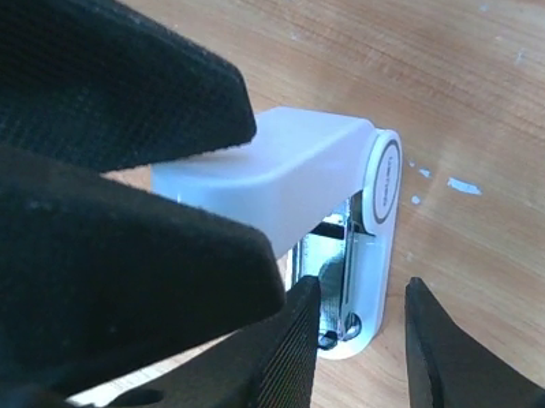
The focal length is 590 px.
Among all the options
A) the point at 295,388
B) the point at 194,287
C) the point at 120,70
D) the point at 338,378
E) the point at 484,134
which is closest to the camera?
the point at 194,287

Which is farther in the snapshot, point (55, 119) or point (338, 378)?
point (338, 378)

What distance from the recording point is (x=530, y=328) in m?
0.144

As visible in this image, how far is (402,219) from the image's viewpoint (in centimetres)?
15.6

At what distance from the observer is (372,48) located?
5.98 inches

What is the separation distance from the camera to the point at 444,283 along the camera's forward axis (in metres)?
0.153

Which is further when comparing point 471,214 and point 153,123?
point 471,214

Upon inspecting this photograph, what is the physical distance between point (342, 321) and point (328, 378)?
0.097ft

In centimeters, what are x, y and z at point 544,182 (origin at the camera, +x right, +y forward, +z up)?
(6.8, 13.7, 0.6)

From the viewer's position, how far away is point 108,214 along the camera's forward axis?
0.179 ft

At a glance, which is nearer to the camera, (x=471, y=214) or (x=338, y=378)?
(x=471, y=214)

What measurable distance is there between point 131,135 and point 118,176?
122 millimetres

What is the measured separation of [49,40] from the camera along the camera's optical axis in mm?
79

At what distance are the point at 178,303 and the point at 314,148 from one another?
5.3 cm

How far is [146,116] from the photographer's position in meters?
0.088

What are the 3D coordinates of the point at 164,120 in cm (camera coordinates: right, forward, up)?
(-1.5, 8.9, 1.2)

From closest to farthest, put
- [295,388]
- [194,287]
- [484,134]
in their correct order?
[194,287], [295,388], [484,134]

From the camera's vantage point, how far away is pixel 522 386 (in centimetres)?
7.5

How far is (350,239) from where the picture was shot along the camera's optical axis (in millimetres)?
144

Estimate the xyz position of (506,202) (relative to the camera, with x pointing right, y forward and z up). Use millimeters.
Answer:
(59, 142, 0)

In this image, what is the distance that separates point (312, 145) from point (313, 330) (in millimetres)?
42
